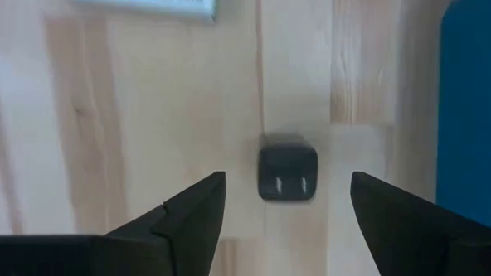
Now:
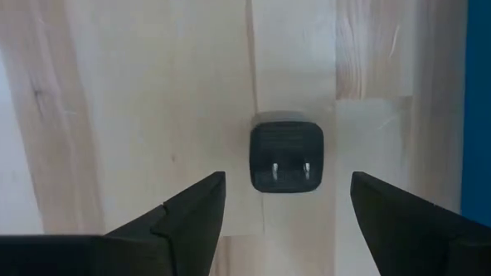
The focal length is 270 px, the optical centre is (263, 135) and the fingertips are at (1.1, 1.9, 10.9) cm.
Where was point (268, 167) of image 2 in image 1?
[272, 181]
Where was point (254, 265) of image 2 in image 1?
[256, 266]
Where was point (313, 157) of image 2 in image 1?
[309, 173]
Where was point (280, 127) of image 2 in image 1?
[283, 149]
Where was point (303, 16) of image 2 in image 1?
[305, 54]
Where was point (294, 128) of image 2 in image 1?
[295, 149]
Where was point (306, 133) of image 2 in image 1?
[304, 153]
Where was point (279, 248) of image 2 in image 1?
[278, 251]
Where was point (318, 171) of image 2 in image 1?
[313, 184]
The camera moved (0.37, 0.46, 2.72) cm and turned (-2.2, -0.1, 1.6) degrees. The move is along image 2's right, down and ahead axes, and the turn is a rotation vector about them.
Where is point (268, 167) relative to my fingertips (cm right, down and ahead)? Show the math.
In image 1: (272, 181)
Lens distortion: small
With the camera's turn undone = (272, 181) rotated by (2.2, 0.1, -1.6) degrees = (274, 170)
Parallax in x = 274 - 268 = 6 px, too small to triangulate
Estimated depth ≈ 11.5 cm
Right of the camera = (x - centre x) × depth / focal length = (268 - 263) × 11.5 / 270 = 0.2 cm
Down from the camera = (y - centre y) × depth / focal length = (167 - 135) × 11.5 / 270 = 1.4 cm
Offset = (right, down, depth) - fingertips = (0.2, 1.4, 11.5) - (1.1, 1.9, 10.9) = (-0.9, -0.5, 0.6) cm
Between the fingers? maybe
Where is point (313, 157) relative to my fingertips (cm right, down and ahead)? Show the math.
In image 1: (309, 173)
Lens distortion: small
With the camera's turn undone = (309, 173) rotated by (2.2, 0.1, -1.6) degrees = (310, 161)
Parallax in y = 161 - 157 = 4 px, too small to triangulate
Estimated depth ≈ 11.4 cm
Right of the camera = (x - centre x) × depth / focal length = (313 - 263) × 11.4 / 270 = 2.1 cm
Down from the camera = (y - centre y) × depth / focal length = (157 - 135) × 11.4 / 270 = 0.9 cm
Offset = (right, down, depth) - fingertips = (2.1, 0.9, 11.4) - (1.1, 1.9, 10.9) = (1.0, -1.0, 0.5) cm
Between the fingers? maybe
